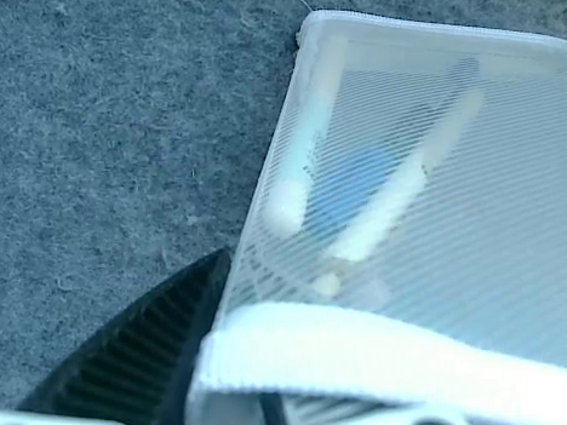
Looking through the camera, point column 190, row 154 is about 26.0 centimeters away.
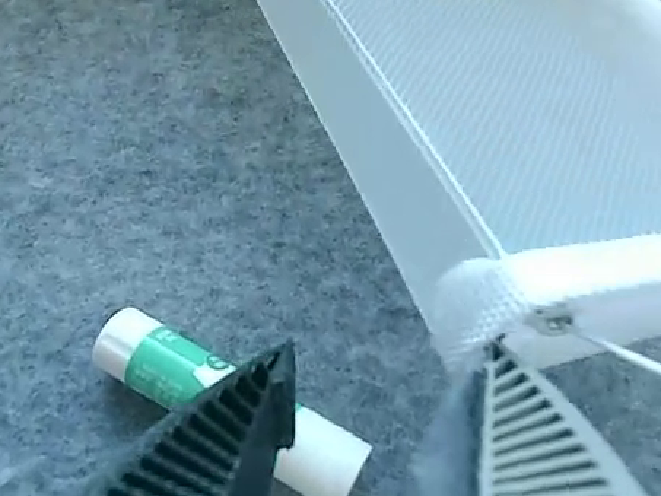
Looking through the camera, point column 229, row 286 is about 21.3 centimeters away.
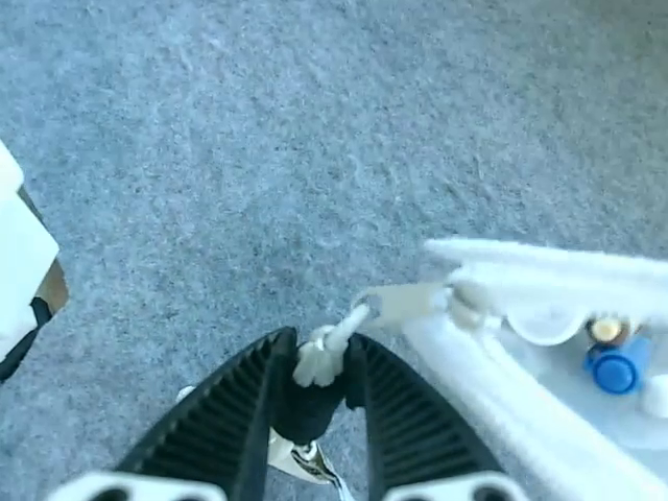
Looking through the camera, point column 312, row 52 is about 28.5 centimeters away.
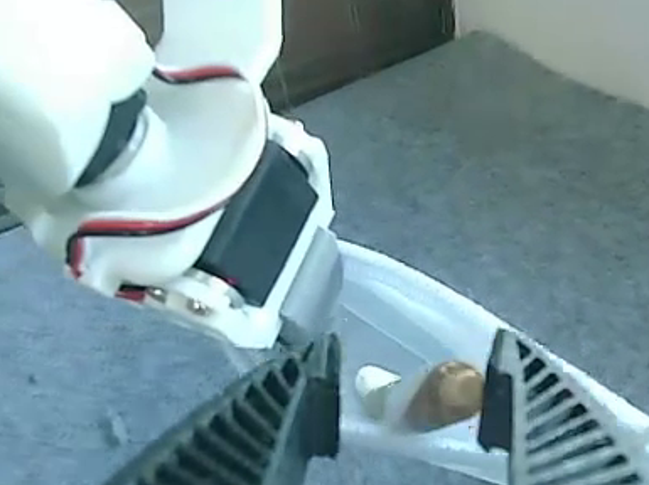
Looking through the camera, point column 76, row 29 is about 12.8 centimeters away.
